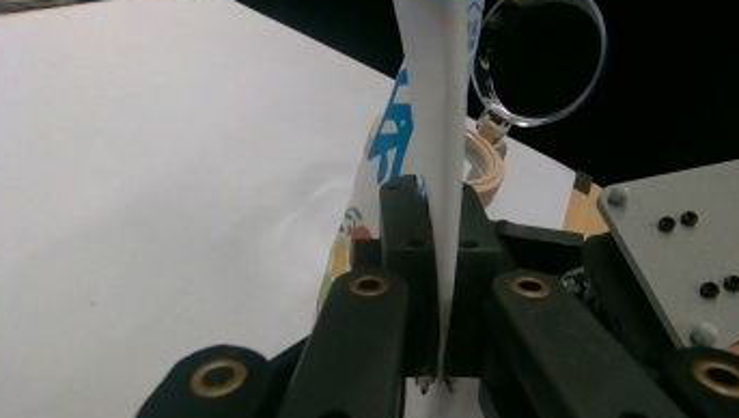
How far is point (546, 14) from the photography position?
0.879ft

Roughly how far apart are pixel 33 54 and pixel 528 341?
0.461 m

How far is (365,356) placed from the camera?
0.061 m

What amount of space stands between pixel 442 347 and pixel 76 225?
261 millimetres

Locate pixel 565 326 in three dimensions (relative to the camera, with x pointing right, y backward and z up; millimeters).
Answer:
(28, -66, -17)

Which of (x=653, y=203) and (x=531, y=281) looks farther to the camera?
(x=653, y=203)

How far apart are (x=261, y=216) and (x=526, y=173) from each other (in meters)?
0.282

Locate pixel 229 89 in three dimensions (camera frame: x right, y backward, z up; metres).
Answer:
(-0.126, -0.434, 0.108)

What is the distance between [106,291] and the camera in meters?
0.246

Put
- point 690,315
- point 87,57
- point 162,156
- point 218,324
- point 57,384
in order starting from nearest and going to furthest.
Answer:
point 690,315 → point 57,384 → point 218,324 → point 162,156 → point 87,57

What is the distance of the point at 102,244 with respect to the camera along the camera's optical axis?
0.269 m

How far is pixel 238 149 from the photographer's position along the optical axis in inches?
14.53

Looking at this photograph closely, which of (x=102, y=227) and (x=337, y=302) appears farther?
(x=102, y=227)

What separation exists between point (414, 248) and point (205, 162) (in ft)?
0.958

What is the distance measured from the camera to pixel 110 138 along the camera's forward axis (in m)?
0.338

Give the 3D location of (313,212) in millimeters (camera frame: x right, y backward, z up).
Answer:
(-39, -337, -3)

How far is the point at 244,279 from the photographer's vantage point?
276 millimetres

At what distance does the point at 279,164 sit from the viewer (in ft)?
1.207

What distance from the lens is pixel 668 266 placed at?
5.08 inches

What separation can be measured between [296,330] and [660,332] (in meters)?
0.179

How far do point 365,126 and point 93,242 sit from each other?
25.6 cm

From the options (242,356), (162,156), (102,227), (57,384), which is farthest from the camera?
(162,156)
